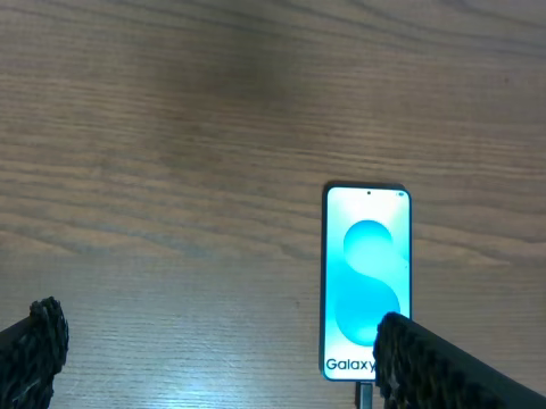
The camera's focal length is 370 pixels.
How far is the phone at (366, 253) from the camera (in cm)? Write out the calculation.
Actual span: about 15.9 cm
Endpoints: (364, 380), (368, 183)
Apparent span = sqrt((368 - 364)^2 + (380 - 183)^2) = 197 px
Distance = focal length * actual span / apparent span = 370 * 15.9 / 197 = 29.9 cm
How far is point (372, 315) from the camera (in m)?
0.30
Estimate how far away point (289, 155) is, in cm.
31.2
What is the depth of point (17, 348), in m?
0.08
